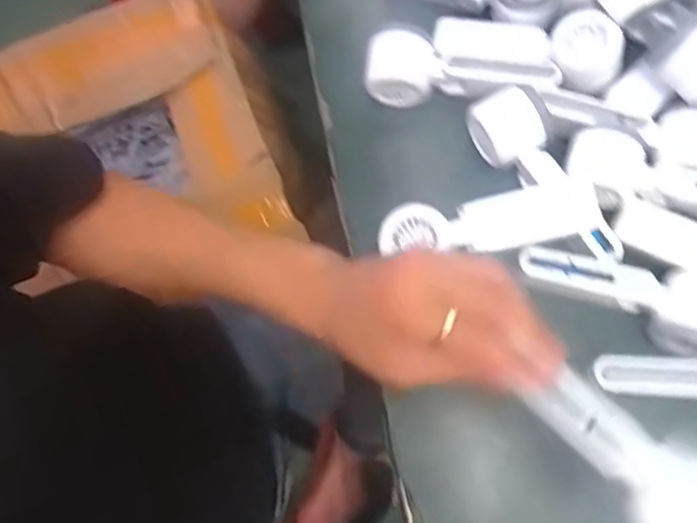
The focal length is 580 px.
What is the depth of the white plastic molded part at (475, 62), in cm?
52.2
